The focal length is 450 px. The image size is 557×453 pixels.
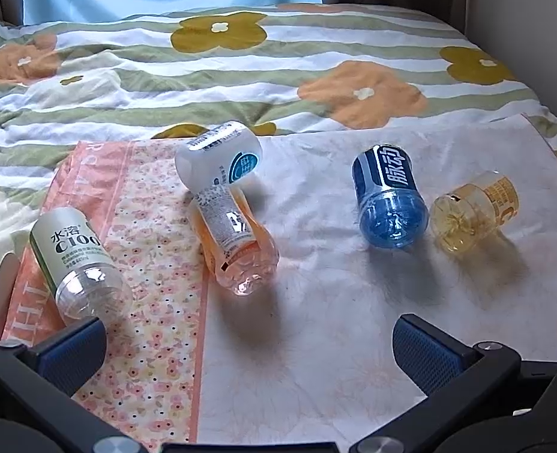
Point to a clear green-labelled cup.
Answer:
(75,261)

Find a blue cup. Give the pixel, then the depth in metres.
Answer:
[388, 188], 0.398 metres

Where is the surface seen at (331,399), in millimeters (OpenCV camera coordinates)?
(42, 132, 324)

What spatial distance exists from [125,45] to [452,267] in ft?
3.422

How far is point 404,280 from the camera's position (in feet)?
1.316

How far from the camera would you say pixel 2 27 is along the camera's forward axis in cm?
124.2

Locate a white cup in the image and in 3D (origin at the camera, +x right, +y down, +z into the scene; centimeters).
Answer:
[219, 161], at (-5.8, -6.4, 44.1)

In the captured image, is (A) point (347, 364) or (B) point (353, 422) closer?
(B) point (353, 422)

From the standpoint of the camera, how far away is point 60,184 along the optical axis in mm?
475

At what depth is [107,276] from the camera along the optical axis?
343 millimetres

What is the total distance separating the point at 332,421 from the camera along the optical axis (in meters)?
0.311

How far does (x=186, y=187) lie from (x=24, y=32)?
3.888 feet

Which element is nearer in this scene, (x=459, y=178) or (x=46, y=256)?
(x=46, y=256)

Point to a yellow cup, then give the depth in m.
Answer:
(475, 206), 0.388 m

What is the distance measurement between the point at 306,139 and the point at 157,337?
1.004ft

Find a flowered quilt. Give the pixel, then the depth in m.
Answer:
(198, 65), 1.038 m

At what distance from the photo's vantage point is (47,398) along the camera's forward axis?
0.234 feet

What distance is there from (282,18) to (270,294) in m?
1.039

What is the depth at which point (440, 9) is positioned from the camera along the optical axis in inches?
56.57

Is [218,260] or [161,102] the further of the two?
[161,102]

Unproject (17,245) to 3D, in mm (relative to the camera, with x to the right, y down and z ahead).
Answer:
(-420, 32, 636)

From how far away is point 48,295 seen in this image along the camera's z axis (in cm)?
37.0

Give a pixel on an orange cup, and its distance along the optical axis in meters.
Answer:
(236, 243), 0.356 meters
